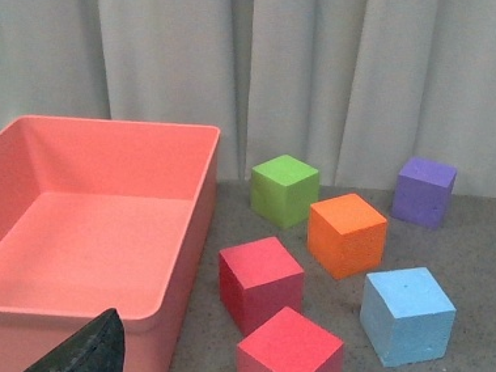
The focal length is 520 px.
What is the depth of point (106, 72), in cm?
66.4
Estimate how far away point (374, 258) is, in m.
0.573
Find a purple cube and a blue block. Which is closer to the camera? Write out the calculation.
Purple cube: pixel (425, 181), depth ≈ 62.8 cm
Blue block: pixel (408, 312), depth ≈ 43.6 cm
Depths: 43.6 < 62.8
Closer: blue block
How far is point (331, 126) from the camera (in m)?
0.696
